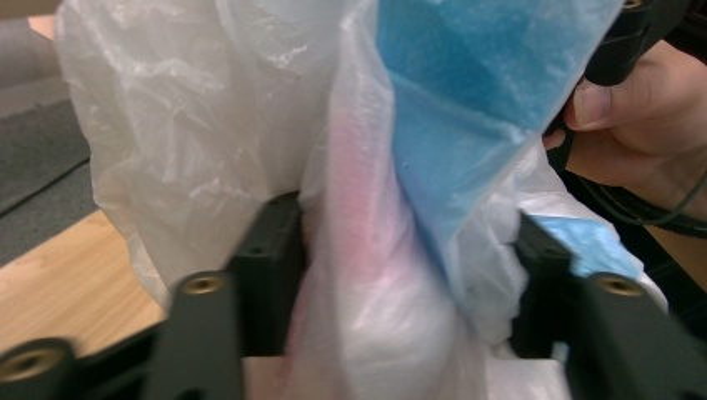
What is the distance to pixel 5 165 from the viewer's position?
1200 millimetres

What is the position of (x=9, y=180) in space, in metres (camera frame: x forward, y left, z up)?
(1.164, 1.115, 0.063)

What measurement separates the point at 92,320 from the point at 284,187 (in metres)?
0.382

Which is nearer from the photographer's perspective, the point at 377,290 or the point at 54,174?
the point at 377,290

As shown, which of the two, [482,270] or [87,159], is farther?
[87,159]

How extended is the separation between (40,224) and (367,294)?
1402mm

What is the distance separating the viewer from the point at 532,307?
0.074m

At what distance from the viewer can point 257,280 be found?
0.235 feet

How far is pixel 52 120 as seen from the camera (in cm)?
140.6

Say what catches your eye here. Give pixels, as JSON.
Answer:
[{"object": "bunched film", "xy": [367, 250]}]

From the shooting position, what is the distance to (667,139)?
16.4 centimetres

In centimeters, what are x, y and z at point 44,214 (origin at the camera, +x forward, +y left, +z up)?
(112.2, 96.7, -4.4)

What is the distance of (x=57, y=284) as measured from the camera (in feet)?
1.243

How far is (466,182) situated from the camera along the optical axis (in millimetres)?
71

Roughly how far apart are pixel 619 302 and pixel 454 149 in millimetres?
39

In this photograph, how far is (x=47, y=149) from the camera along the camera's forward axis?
1300mm

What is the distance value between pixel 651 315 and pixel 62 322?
18.10 inches

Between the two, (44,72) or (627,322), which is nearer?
(627,322)
